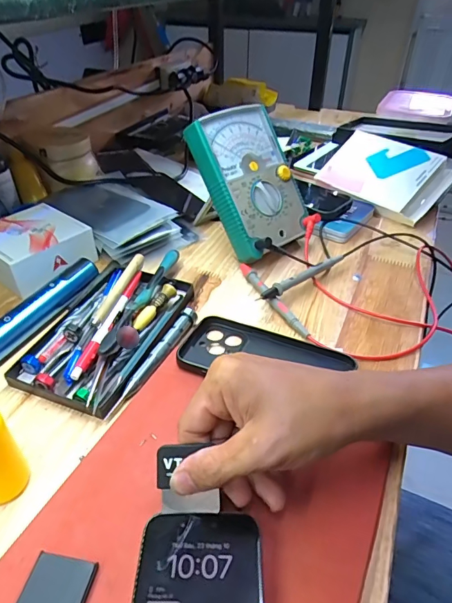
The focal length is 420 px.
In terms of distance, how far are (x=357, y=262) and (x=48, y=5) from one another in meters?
0.399

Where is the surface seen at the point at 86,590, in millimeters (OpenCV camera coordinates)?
(-78, 161, 234)

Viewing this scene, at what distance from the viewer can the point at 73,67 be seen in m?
1.178

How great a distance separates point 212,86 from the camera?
3.408 feet

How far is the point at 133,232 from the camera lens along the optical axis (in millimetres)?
484

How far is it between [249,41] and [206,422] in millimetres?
2031

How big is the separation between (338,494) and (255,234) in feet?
0.947

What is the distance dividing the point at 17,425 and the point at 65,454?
52 millimetres

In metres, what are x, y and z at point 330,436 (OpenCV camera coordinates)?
(0.059, 0.076, 0.235)

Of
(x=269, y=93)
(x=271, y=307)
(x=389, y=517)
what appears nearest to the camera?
(x=389, y=517)

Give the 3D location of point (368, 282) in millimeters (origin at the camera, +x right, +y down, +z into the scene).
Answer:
(162, -22, 478)

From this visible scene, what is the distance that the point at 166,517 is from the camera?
0.829 feet

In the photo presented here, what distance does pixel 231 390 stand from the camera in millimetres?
244

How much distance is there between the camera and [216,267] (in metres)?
0.499

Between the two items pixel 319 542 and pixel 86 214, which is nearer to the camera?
pixel 319 542

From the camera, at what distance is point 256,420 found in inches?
9.38

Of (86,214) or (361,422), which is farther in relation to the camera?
(86,214)

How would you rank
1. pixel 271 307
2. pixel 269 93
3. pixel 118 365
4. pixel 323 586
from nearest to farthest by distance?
pixel 323 586 < pixel 118 365 < pixel 271 307 < pixel 269 93

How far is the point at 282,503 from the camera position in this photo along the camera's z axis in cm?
25.4

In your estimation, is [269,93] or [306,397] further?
[269,93]

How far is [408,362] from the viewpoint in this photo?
38.4 cm

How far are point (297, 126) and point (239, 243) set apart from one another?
1.631 feet

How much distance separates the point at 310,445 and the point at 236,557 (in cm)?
7.5
